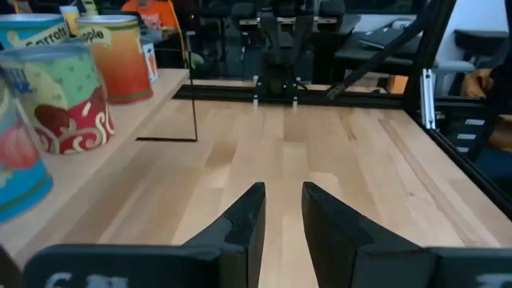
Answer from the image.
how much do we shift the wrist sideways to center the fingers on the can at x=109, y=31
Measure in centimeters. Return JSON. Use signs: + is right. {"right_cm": -17.7}
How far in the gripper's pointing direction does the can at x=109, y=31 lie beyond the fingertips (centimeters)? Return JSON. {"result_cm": 21.5}
